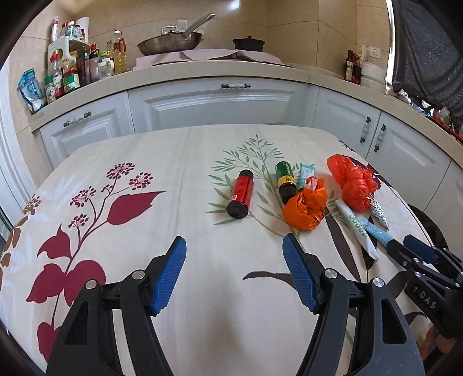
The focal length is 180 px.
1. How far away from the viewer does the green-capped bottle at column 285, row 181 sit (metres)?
Looks like 0.212 m.
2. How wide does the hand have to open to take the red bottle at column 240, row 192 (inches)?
I'd put it at 0.9 in.
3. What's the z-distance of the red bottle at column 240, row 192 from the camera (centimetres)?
Looks like 19.0 cm.
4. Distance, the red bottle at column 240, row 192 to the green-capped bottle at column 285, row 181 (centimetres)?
Around 6.2 cm, point to point.
